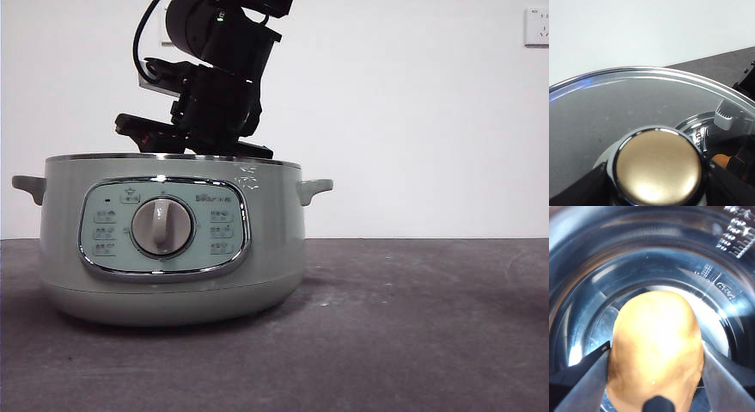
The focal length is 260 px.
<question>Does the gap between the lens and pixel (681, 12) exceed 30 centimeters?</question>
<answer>yes</answer>
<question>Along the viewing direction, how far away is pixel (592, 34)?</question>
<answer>80 centimeters</answer>
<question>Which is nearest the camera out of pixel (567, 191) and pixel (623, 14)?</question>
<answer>pixel (567, 191)</answer>
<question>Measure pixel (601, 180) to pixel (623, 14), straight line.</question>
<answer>74 centimeters</answer>
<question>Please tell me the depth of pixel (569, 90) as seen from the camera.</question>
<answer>22 centimeters</answer>
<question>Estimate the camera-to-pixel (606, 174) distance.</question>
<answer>11 centimeters</answer>
